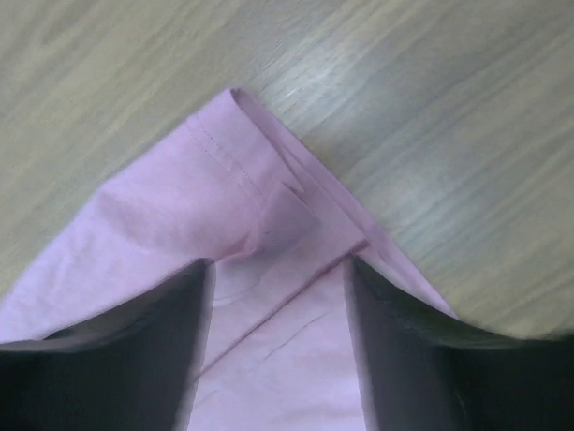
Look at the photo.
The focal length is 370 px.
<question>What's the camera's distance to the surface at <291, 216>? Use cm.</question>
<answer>20.2 cm.</answer>
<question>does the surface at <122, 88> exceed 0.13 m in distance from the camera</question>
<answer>Yes.</answer>
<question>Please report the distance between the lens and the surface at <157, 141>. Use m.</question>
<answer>0.197 m.</answer>
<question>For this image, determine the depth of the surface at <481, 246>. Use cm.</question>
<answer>20.2 cm.</answer>
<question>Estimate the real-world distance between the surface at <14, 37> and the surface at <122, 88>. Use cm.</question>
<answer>6.0 cm.</answer>
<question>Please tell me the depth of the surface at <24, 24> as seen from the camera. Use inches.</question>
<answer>7.5 in.</answer>
